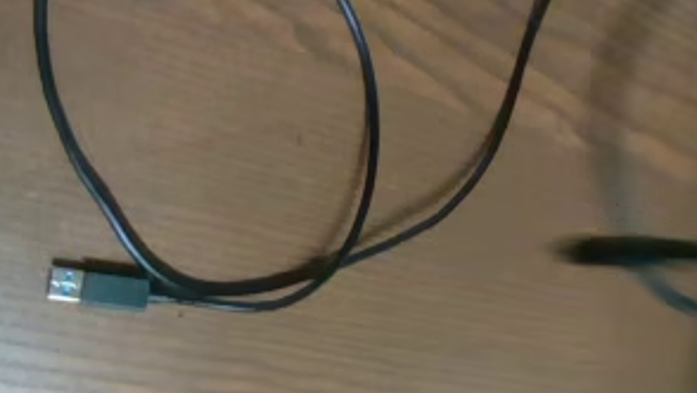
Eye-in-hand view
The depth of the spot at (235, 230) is 0.334 m.
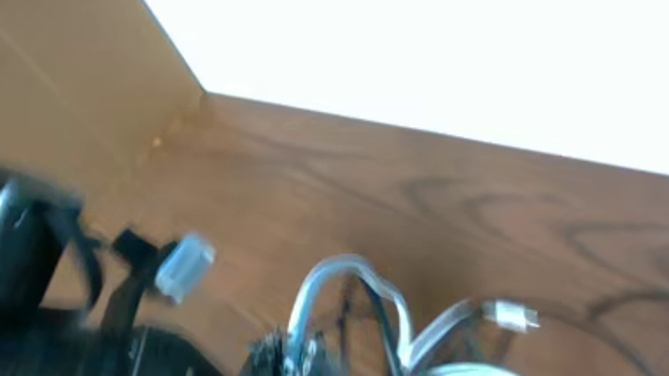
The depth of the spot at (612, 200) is 0.647 m.
